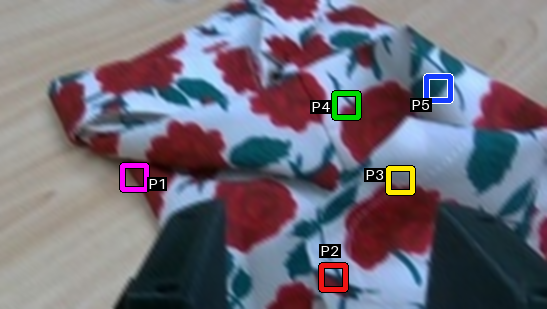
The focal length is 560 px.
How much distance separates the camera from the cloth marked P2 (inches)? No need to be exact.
Approximately 5 inches.
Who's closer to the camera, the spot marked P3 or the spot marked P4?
The spot marked P3.
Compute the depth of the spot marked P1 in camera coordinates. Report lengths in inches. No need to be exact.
Approximately 9 inches.
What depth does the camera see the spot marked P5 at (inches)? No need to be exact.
Approximately 7 inches.
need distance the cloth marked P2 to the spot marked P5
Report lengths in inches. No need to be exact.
Approximately 3 inches.
